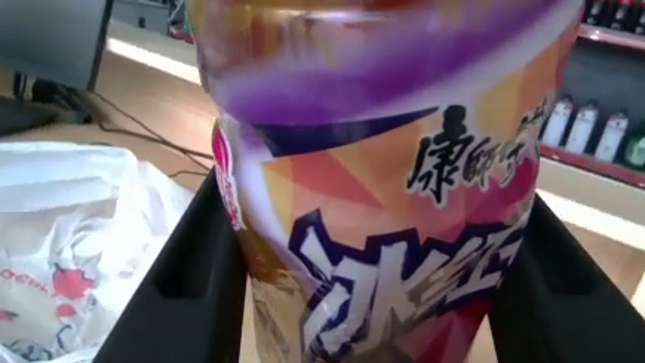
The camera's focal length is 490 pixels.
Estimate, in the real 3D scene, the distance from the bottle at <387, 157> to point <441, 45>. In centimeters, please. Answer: Just about 1.6 centimeters.
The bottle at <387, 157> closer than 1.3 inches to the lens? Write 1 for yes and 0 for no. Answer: 0
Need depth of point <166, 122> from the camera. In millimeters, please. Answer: The depth is 790 millimeters.
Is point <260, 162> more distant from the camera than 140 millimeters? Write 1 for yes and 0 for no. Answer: 0
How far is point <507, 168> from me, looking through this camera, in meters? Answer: Its depth is about 0.072 meters.
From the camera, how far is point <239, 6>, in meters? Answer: Estimated at 0.060 meters.
